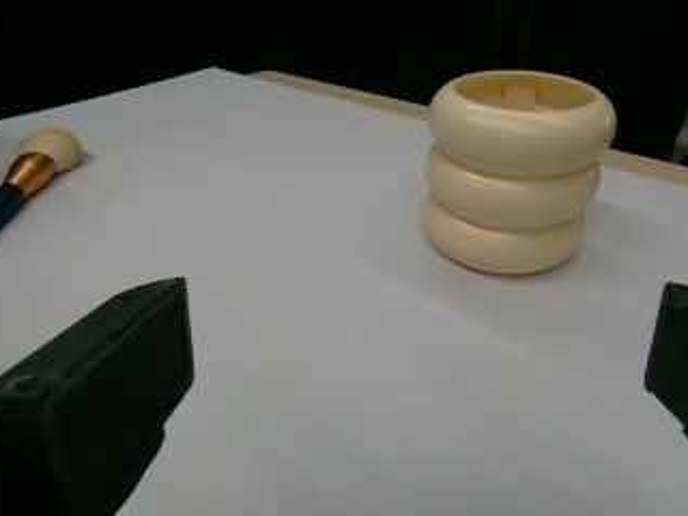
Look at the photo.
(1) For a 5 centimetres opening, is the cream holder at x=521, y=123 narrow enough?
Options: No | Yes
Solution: No
